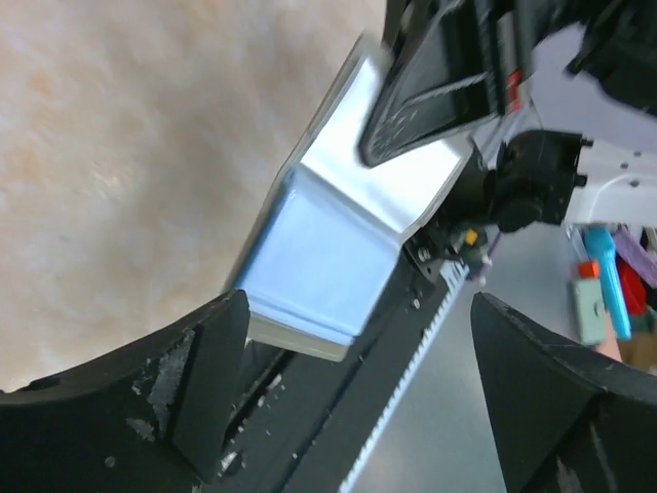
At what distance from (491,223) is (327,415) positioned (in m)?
0.253

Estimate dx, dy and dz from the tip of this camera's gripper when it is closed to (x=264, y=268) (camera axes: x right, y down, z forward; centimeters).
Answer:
(-3.9, -0.9, 6.2)

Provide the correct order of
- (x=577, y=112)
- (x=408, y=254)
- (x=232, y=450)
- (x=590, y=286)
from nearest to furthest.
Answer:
(x=232, y=450), (x=408, y=254), (x=577, y=112), (x=590, y=286)

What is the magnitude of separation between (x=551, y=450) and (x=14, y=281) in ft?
0.890

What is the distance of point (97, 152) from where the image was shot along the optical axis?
0.281m

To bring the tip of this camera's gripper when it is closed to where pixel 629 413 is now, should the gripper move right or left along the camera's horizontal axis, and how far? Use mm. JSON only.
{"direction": "right", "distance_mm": 33}

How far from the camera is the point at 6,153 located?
252 millimetres

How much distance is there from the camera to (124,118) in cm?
29.3

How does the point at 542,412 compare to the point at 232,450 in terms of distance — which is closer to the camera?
the point at 542,412

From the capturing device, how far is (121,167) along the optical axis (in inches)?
11.41

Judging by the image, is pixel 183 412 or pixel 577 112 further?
pixel 577 112

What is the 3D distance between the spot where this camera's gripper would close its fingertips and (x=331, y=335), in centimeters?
9.7

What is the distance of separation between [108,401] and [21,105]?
0.835ft

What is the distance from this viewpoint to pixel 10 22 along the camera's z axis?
0.844 feet

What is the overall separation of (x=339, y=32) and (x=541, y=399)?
41.4 cm

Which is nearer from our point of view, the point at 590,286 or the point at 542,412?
the point at 542,412

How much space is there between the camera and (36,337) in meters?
0.254

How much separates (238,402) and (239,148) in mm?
192

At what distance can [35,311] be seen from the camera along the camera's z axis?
0.254m

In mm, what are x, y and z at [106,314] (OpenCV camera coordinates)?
(-135, 42, 278)

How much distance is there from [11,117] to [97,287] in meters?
0.104

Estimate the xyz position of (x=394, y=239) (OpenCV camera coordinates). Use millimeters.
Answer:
(38, -4, 248)

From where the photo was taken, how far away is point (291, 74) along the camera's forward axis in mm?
385

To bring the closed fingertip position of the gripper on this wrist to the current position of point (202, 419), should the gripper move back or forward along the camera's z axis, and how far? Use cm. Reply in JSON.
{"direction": "back", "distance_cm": 3.8}

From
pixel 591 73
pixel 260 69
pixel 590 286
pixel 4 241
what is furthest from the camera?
pixel 590 286

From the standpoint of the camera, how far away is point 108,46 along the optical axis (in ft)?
0.949

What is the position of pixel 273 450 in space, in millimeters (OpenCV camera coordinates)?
(-42, 157, 343)
